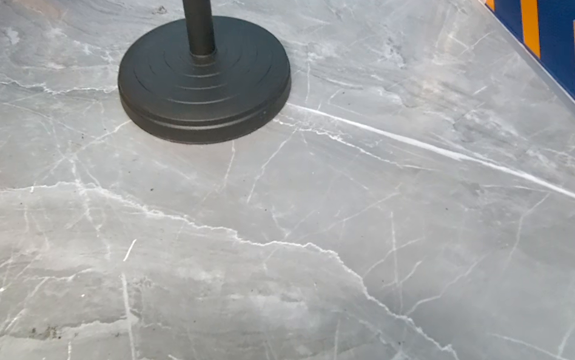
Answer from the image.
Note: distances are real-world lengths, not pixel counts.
the spot at (233,9) / the spot at (69,192) distance = 0.200 metres
mic stand (x, y) = (205,81)
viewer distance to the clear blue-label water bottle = Not found
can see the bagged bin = No
